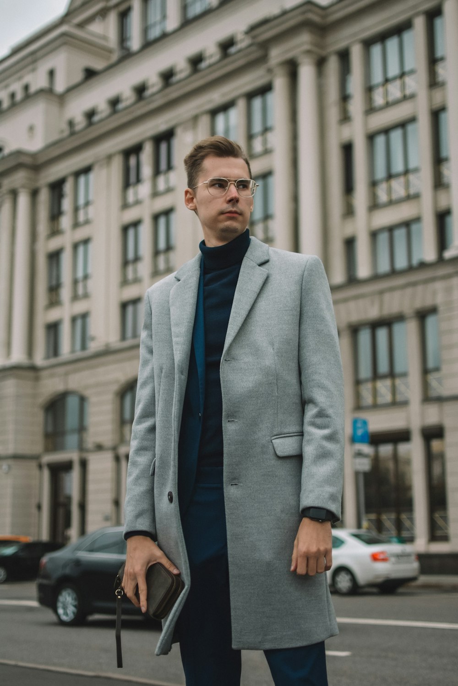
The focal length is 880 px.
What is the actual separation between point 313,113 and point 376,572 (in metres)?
17.7

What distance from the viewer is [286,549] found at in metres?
2.48

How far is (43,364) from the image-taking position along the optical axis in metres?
40.0

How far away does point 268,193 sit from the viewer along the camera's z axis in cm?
3181

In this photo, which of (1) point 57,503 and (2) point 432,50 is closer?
(2) point 432,50

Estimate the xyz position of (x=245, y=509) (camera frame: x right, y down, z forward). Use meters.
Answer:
(0.05, 0.48, 2.51)

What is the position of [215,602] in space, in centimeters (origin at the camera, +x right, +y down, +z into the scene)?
(-4, 76, 258)

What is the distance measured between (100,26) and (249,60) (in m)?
14.8

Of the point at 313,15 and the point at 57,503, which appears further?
the point at 57,503

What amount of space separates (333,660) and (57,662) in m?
2.53

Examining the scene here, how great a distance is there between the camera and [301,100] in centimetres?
3014

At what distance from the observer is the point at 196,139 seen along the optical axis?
34.8 meters

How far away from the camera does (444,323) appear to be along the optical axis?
25.3 meters

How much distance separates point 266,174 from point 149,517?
3001 cm

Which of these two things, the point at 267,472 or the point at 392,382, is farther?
the point at 392,382

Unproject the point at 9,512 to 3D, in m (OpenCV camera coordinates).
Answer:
(-9.69, 7.52, 38.88)

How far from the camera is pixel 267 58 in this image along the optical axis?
32000mm

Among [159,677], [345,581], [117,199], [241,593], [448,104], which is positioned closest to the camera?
[241,593]

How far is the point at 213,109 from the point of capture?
34.4 meters

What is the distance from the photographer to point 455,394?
24.7 m

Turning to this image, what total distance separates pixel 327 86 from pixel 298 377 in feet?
95.8

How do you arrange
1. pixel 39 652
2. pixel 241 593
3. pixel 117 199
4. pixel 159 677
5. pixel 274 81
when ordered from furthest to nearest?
pixel 117 199, pixel 274 81, pixel 39 652, pixel 159 677, pixel 241 593

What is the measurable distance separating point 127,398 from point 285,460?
3394cm
